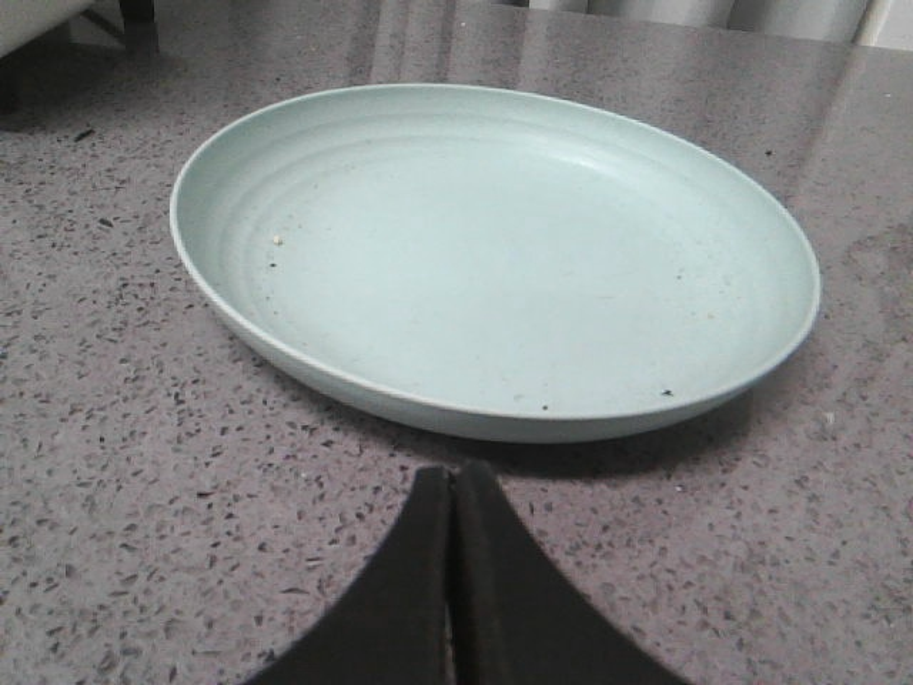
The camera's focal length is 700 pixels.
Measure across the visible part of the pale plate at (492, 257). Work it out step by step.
Physical size ≈ 18.1 cm
Opposite edges: (169, 210), (815, 318)
Size in the image = sqrt((815 - 169)^2 + (318 - 210)^2) = 655 px
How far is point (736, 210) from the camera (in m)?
0.256
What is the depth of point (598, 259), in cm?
25.0
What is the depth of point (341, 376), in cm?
15.3
